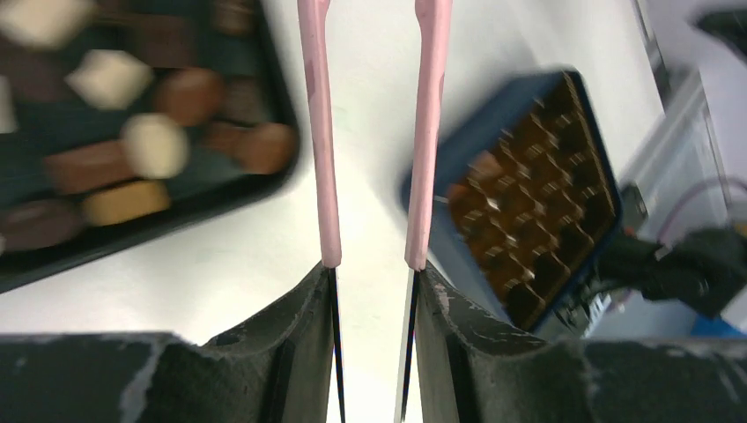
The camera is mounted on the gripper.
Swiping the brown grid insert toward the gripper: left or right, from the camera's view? Left.
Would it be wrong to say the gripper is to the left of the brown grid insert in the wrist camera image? No.
